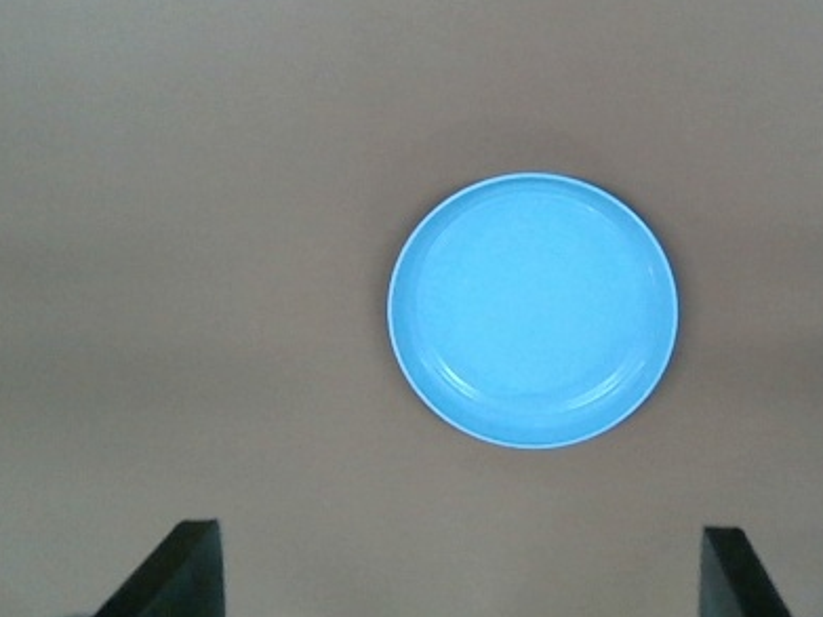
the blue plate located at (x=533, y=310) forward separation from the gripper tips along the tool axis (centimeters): 41.7
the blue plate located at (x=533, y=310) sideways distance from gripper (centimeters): right 2.2
